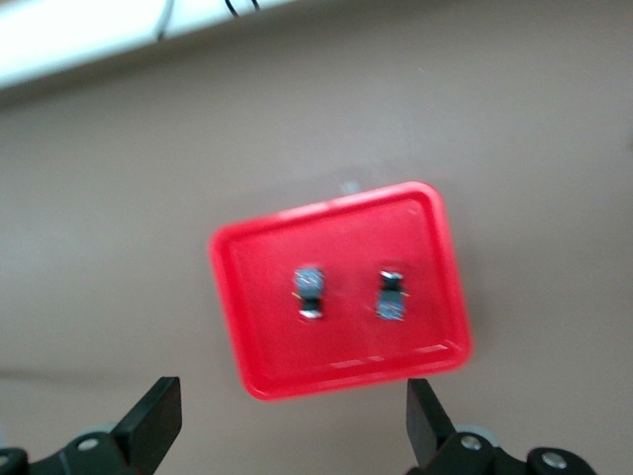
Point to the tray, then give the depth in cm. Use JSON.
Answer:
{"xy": [256, 327], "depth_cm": 59.2}

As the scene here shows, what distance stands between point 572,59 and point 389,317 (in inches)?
16.52

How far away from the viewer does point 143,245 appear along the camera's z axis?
60.2 cm

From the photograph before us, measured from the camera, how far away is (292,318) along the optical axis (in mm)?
586

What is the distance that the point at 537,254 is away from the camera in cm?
53.5

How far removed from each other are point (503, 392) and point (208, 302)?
467 millimetres

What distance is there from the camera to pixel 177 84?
564 mm

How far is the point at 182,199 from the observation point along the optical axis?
1.920 feet

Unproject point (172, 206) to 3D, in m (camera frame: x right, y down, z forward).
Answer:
(-0.226, -0.055, 0.589)

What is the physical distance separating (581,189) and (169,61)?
2.005 ft

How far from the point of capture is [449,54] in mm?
516

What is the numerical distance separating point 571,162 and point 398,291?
0.29m

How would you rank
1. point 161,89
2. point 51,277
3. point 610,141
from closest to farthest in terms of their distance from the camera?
point 610,141, point 161,89, point 51,277

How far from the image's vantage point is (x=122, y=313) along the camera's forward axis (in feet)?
2.04

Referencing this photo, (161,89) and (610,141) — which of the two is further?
(161,89)

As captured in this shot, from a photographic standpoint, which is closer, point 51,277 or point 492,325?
point 492,325

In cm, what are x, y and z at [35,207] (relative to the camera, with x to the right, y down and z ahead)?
(-46.2, -5.6, 61.7)

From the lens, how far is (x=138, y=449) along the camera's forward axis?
0.382ft
